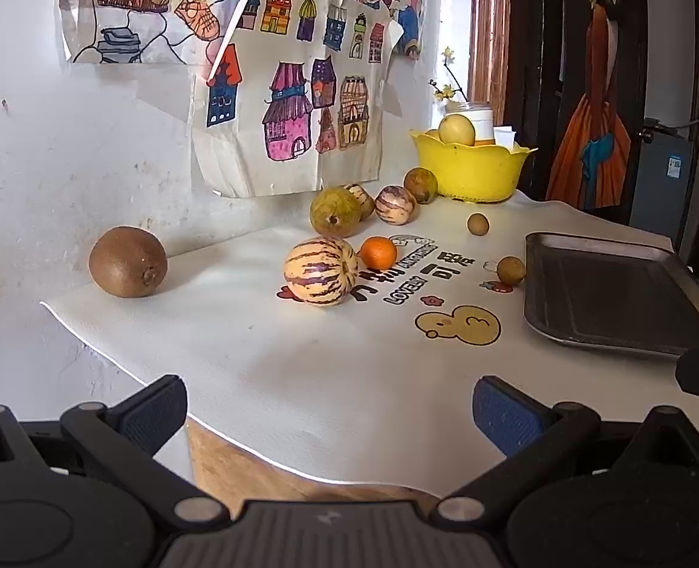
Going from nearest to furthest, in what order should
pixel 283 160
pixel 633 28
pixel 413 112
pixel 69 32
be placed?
pixel 69 32, pixel 283 160, pixel 413 112, pixel 633 28

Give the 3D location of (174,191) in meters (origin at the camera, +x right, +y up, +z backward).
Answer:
(-0.156, 0.082, -0.374)

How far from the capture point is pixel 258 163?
444mm

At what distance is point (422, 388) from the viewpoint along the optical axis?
242mm

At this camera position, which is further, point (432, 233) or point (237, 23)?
point (432, 233)

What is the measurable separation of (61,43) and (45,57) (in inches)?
0.65

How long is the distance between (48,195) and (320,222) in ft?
0.863

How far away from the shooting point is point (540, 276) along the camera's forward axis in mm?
408

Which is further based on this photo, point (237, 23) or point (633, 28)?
point (633, 28)

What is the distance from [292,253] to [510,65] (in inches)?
26.90

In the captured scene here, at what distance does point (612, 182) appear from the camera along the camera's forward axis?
1.310 m

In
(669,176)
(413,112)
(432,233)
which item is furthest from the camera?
(669,176)

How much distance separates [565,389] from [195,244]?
341 millimetres

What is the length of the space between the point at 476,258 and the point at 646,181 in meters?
1.711

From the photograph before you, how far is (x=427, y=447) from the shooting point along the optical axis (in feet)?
0.647

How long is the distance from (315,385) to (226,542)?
189mm

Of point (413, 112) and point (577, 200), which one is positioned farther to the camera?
point (577, 200)

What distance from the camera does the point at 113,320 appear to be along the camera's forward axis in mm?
270

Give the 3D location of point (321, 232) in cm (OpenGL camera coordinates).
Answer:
(-2.8, 5.3, -45.9)

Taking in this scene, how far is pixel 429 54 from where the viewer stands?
74.1cm

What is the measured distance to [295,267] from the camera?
30.9 centimetres

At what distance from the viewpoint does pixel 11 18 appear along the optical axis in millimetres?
196

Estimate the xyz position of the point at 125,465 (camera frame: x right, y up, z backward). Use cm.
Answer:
(-3.9, -3.2, -6.8)
